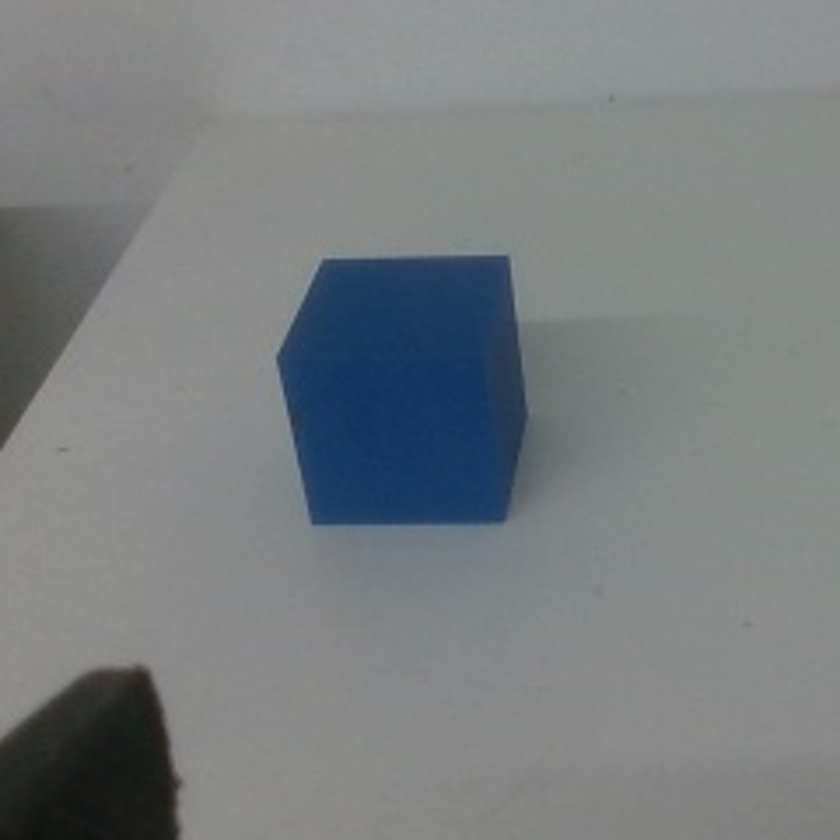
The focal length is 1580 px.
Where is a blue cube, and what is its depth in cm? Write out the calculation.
Pixel: (397, 358)
Edge pixels: (399, 262), (406, 524)
Apparent span = sqrt((406 - 399)^2 + (524 - 262)^2) = 262 px
Real span ≈ 6.6 cm
Depth = focal length * real span / apparent span = 1580 * 6.6 / 262 = 39.8 cm
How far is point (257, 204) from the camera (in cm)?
57.7
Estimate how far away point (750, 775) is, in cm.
31.7
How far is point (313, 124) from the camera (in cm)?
64.4
